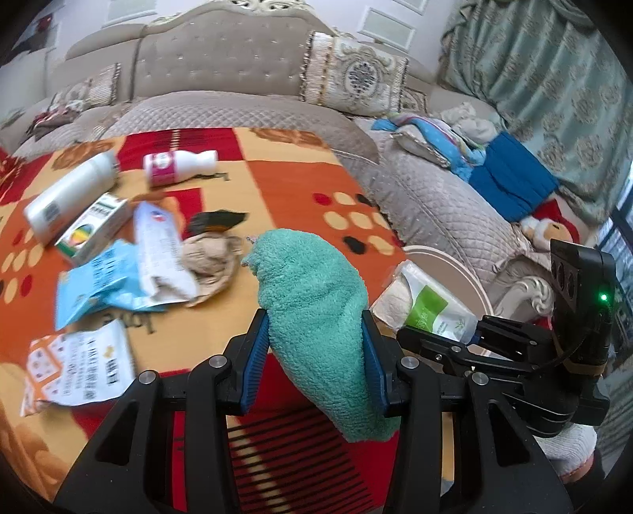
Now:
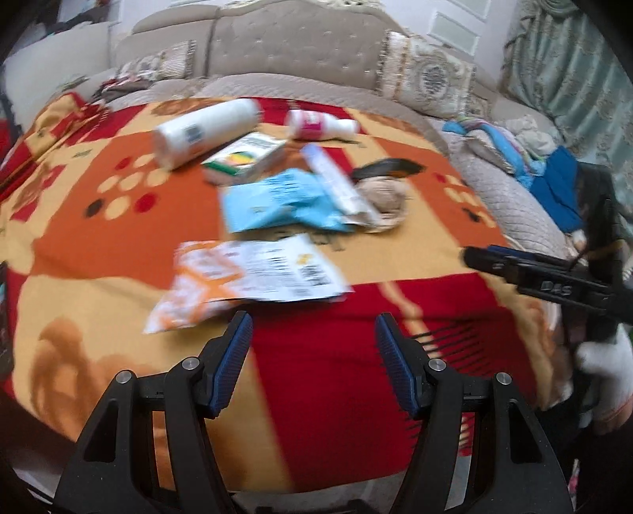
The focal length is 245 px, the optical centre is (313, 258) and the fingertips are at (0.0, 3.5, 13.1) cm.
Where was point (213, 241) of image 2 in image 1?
[50, 336]
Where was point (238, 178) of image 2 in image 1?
[76, 260]
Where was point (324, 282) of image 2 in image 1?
[115, 380]
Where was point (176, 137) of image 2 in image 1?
[36, 218]
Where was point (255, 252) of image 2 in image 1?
[81, 342]
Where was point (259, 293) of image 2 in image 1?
[59, 396]
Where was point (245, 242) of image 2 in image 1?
[73, 334]
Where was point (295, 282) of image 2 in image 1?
[93, 380]
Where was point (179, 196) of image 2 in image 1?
[45, 278]
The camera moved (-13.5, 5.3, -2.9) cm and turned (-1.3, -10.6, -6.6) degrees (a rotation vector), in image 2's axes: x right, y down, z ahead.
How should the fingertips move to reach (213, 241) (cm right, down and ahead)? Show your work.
In image 1: (50, 336)
Lens distortion: too large to triangulate
Depth by eye ≈ 17.6 cm
Right of the camera ≈ -7.6 cm
Down from the camera ≈ -1.3 cm
From the fingertips = (right, down, depth) - fingertips = (-7.6, -1.3, 17.6) - (0.0, 3.5, 13.1) = (-7.6, -4.8, 4.5) cm
Between the fingers? no
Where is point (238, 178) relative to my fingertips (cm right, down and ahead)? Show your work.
In image 1: (76, 260)
Lens distortion: too large to triangulate
Depth by eye ≈ 23.3 cm
Right of the camera ≈ -7.7 cm
Down from the camera ≈ -8.2 cm
From the fingertips = (right, down, depth) - fingertips = (-7.7, -8.2, 23.3) - (0.0, 3.5, 13.1) = (-7.7, -11.7, 10.2) cm
Between the fingers? no
